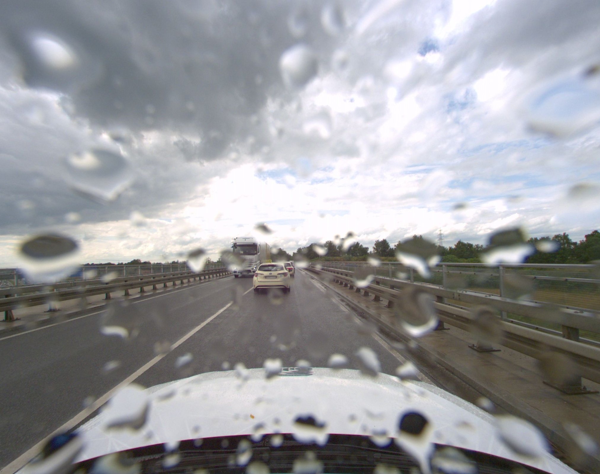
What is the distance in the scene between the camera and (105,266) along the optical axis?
15.7 m

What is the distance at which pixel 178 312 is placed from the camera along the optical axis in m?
8.25

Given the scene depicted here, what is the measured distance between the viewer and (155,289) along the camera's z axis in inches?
579

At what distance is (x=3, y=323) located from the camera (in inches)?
259

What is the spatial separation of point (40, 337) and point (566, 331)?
44251mm

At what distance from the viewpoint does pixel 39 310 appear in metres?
8.31

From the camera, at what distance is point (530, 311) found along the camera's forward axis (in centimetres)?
354

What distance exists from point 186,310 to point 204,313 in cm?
109

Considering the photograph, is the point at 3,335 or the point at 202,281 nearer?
the point at 3,335

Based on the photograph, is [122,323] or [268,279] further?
[268,279]

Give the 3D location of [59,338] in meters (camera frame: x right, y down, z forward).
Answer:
(-5.02, 2.07, 5.57)

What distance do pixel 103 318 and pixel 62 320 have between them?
1.08m

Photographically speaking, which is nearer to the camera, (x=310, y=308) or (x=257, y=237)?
(x=310, y=308)

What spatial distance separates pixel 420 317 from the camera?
22.0 feet

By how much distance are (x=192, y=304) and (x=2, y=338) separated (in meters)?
5.05

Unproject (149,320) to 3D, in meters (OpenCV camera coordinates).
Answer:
(-4.02, 2.19, 7.27)

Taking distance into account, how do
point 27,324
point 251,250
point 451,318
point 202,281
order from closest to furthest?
point 451,318, point 27,324, point 202,281, point 251,250

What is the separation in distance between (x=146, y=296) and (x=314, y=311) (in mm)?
8262

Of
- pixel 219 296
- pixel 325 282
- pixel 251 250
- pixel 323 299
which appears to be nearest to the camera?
pixel 323 299

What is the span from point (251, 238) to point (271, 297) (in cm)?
1912

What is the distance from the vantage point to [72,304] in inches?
373

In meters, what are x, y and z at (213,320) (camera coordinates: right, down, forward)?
(-2.21, 2.09, 7.03)

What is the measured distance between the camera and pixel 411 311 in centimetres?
711
